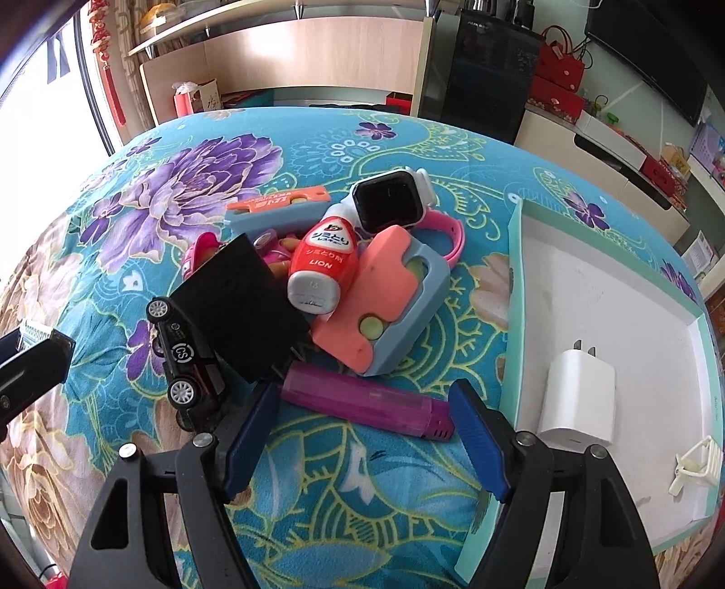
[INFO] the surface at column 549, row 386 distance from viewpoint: 4in
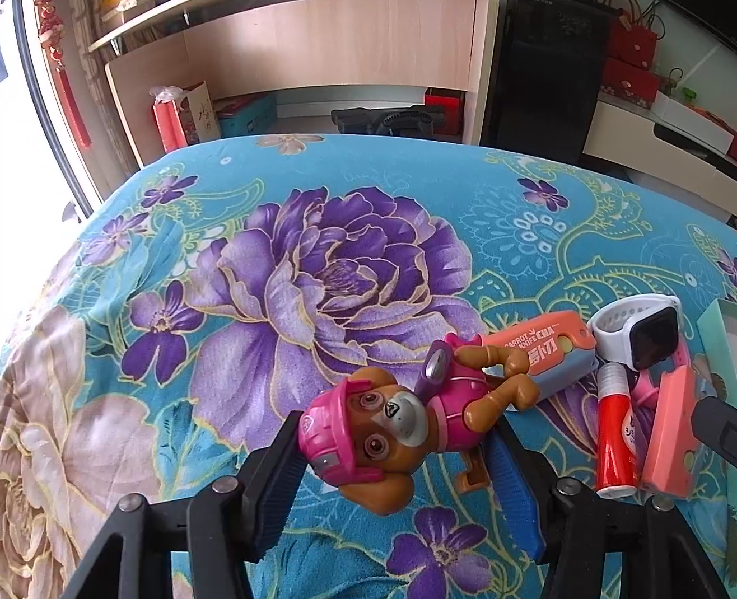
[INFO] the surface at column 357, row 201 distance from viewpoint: 10in
